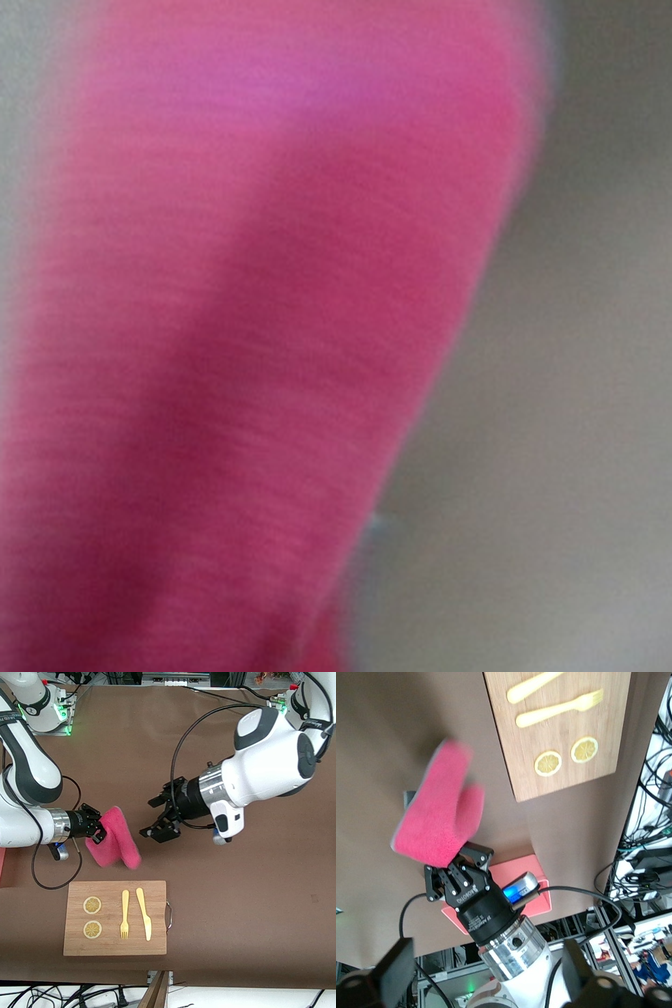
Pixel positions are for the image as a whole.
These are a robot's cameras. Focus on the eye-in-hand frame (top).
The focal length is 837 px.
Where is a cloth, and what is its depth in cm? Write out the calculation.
Location: (242, 359)
Endpoints: (10, 361), (401, 441)
Size in the image = sqrt((401 - 10)^2 + (441 - 361)^2) = 399 px
Real size: about 9.1 cm
Depth = focal length * real size / size in the image = 837 * 9.1 / 399 = 19.1 cm
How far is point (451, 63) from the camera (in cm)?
18.8
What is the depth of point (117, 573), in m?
0.148
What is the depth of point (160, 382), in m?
0.174
